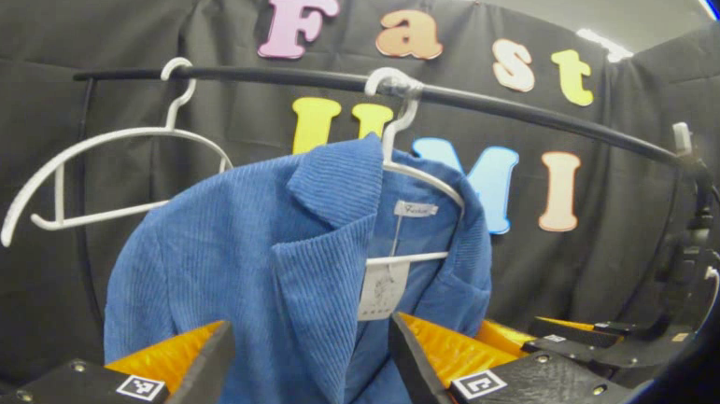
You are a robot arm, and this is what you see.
Q: How far from the camera would you say the blue corduroy jacket @ <282, 277> is? Answer in millimeters. A rough figure will do. Answer in JSON.
A: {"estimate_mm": 198}
Q: Estimate the camera's range to the point at <470, 201>. Answer in millimeters. A rough figure will do. Answer in JSON.
A: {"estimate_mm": 328}
Q: What's the camera's distance to the point at <126, 85>? Answer in millimeters. A rough figure will do. Answer in JSON.
A: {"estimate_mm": 759}
